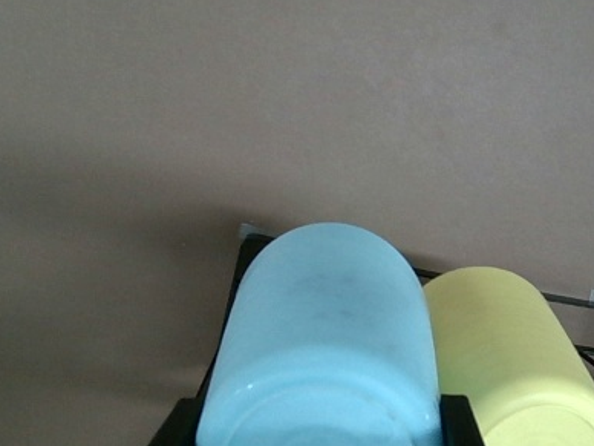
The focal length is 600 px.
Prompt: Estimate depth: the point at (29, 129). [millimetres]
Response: The estimated depth of the point at (29, 129) from the camera is 328 millimetres.

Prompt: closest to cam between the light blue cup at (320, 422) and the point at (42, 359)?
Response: Comparing the light blue cup at (320, 422) and the point at (42, 359), the smaller distance from the camera belongs to the light blue cup at (320, 422).

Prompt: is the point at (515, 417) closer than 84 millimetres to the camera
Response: No.

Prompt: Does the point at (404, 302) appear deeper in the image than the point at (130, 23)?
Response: No.

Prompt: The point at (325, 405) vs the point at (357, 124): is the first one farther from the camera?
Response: No.

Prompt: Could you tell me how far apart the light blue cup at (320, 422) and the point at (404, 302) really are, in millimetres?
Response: The distance from the light blue cup at (320, 422) to the point at (404, 302) is 46 millimetres.

